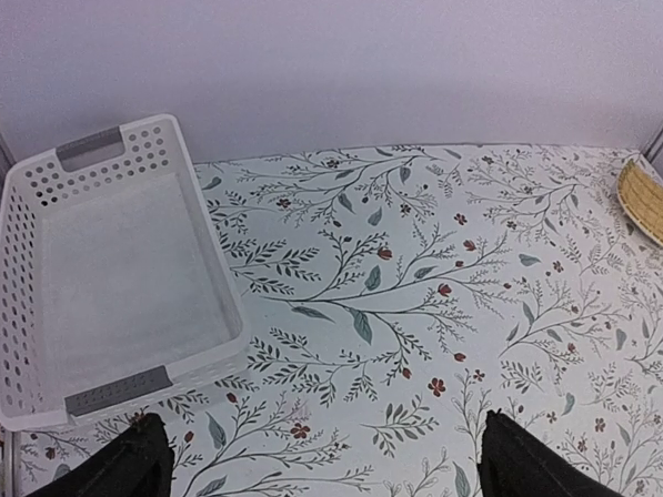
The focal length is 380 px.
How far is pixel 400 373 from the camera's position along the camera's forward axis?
0.324m

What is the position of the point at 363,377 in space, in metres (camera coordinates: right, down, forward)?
(0.029, 0.113, 0.319)

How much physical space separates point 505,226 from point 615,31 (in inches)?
14.68

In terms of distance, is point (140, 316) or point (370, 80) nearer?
point (140, 316)

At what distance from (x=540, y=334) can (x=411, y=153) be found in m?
0.292

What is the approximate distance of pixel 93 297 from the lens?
1.069 feet

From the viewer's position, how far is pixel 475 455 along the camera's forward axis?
0.282m

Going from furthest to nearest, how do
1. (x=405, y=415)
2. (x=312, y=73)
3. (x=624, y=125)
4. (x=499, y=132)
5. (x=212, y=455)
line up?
(x=624, y=125)
(x=499, y=132)
(x=312, y=73)
(x=405, y=415)
(x=212, y=455)

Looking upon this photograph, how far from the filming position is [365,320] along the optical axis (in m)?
0.352

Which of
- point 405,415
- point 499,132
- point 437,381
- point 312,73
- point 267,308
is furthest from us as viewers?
point 499,132

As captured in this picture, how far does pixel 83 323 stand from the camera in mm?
309

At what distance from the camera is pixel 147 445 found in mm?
79

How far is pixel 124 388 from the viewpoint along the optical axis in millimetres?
209

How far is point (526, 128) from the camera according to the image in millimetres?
536

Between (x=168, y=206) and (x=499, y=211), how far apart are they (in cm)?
40.9

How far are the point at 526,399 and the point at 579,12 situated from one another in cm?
49.5

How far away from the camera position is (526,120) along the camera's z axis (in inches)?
20.57

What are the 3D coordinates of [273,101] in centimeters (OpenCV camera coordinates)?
(-6.6, -17.0, 41.2)

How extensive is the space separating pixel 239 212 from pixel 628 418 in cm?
50.3

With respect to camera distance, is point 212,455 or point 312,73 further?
point 312,73

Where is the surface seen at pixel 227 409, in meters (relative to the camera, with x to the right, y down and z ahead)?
(-0.087, 0.135, 0.288)

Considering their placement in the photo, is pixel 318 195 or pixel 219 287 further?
pixel 318 195

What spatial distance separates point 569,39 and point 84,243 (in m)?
0.678
